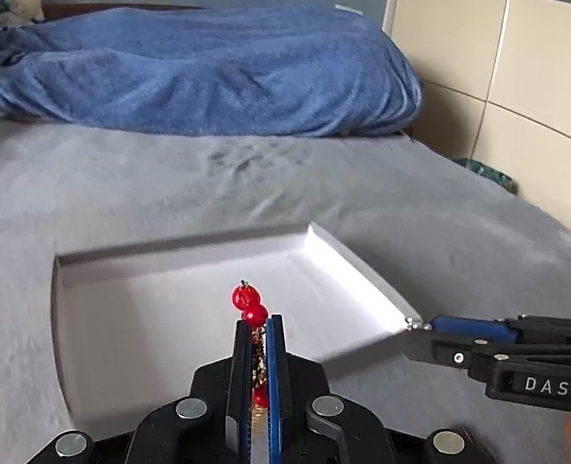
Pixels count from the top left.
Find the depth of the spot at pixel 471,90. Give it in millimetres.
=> 1509 mm
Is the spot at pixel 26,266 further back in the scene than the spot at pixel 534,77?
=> No
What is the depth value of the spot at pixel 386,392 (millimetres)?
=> 291 mm
